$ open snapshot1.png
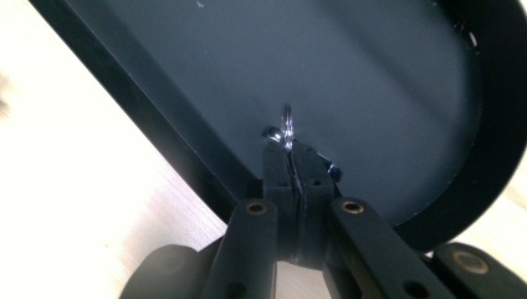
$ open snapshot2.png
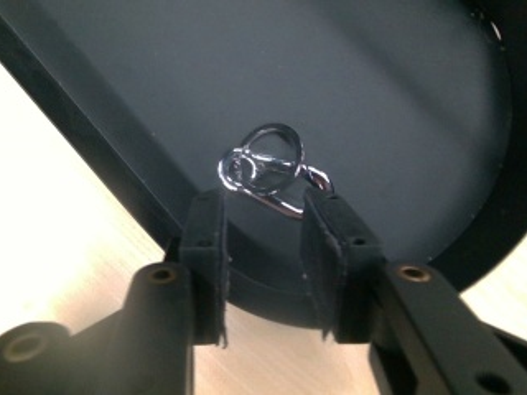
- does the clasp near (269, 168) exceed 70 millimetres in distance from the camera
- yes
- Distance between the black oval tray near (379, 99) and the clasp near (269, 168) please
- about 54 millimetres
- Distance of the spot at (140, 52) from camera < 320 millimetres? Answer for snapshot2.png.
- yes
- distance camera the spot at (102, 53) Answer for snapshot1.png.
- about 149 millimetres
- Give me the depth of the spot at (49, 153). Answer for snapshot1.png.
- about 165 millimetres
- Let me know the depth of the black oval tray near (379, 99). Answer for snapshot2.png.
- about 152 millimetres
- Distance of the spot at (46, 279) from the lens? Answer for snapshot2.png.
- about 161 millimetres
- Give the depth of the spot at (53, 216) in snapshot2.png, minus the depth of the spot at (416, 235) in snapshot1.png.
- 21 millimetres
